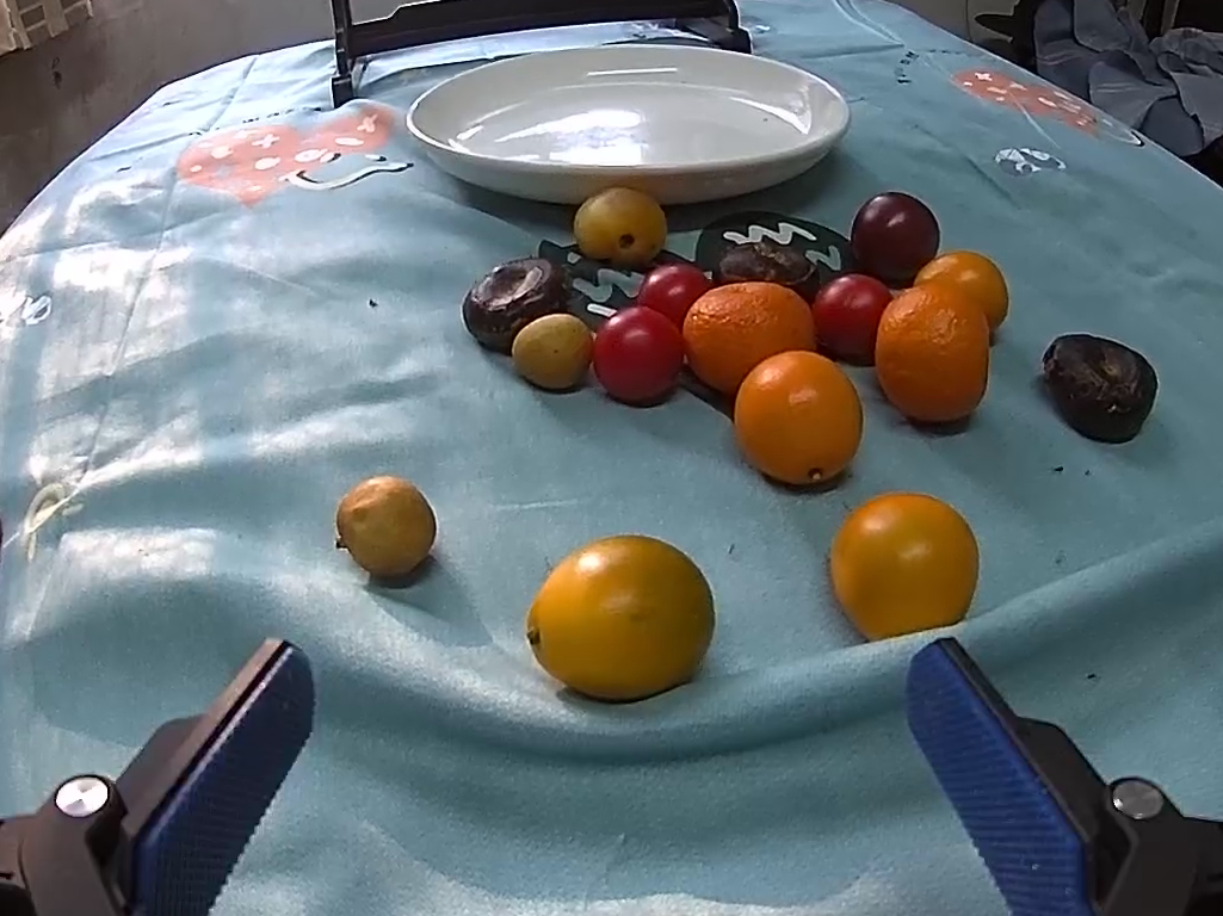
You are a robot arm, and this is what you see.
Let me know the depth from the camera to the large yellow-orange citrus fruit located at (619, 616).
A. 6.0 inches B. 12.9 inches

A.

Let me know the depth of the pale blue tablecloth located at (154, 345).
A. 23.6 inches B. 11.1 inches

B.

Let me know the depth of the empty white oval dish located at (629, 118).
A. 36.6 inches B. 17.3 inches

B.

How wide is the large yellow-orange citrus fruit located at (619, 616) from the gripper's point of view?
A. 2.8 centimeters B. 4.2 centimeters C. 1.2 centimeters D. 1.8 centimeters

B.

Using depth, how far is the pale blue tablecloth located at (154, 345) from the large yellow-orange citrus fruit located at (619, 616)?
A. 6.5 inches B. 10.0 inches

B.

